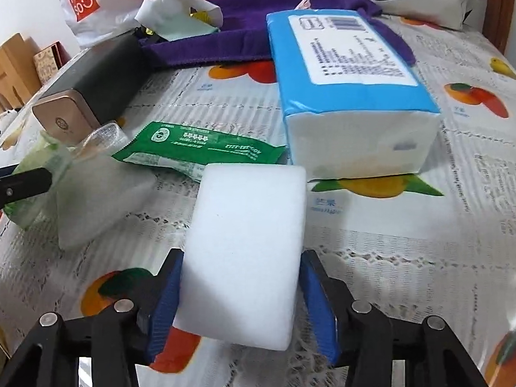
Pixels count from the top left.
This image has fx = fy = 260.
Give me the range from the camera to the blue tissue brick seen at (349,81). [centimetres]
about 12.2 centimetres
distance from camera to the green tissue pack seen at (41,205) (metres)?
about 0.154 metres
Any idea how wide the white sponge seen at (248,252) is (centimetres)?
about 5.0 centimetres
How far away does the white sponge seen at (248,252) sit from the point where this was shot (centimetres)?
about 10.6 centimetres
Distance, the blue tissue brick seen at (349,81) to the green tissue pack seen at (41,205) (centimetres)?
about 21.9 centimetres
